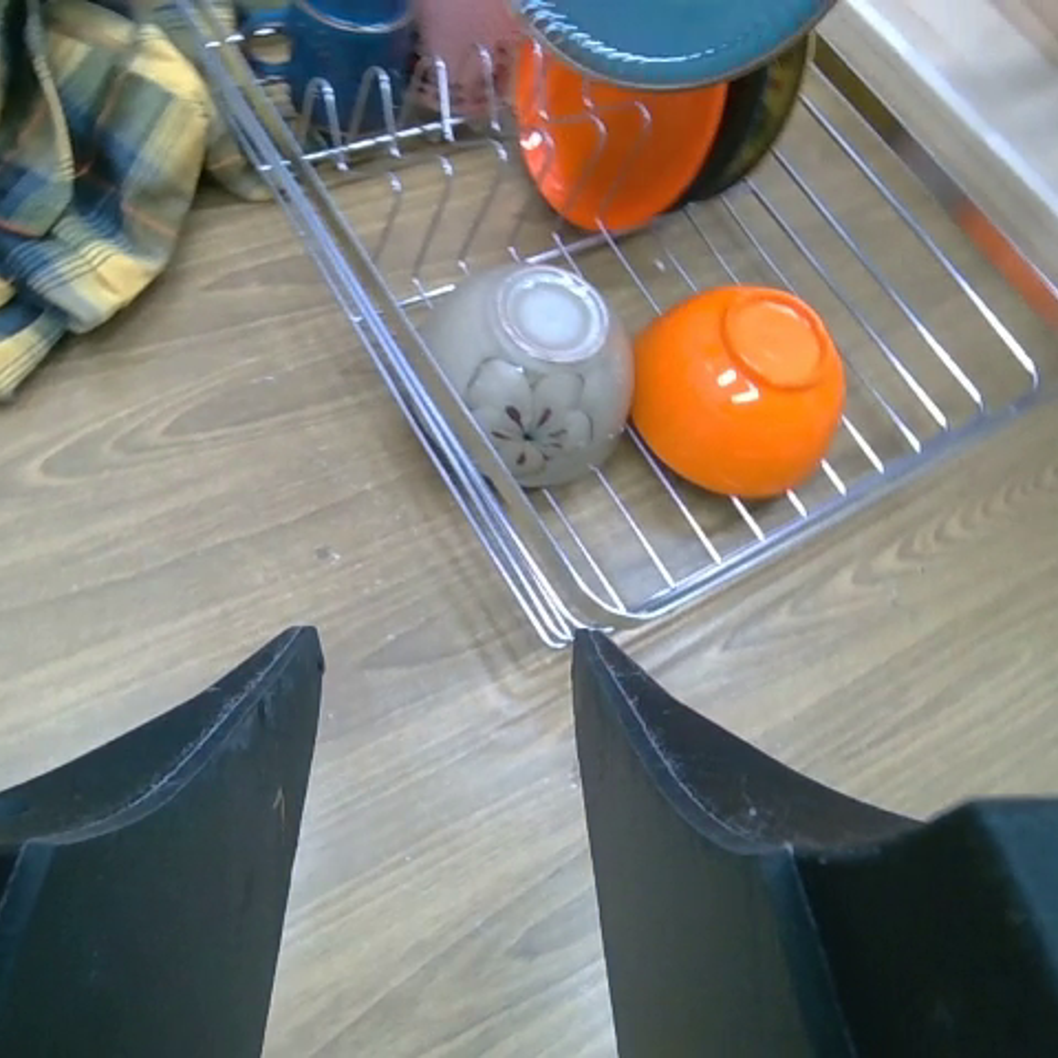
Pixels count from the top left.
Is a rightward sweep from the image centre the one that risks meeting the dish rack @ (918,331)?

Yes.

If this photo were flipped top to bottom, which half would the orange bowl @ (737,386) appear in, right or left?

Right.

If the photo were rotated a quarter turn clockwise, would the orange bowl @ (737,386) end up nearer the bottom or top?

Bottom.

